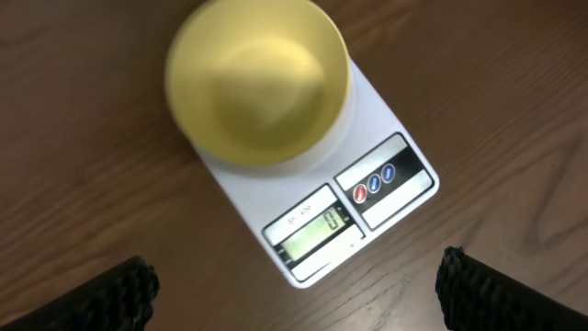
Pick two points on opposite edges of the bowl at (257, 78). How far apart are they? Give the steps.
Physical size ~ 11.9 cm
Edges: (165, 84), (350, 84)
Size in the image = 350 - 165 = 185 px
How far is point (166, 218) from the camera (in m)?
0.268
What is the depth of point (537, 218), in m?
0.259
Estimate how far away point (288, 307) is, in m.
0.257
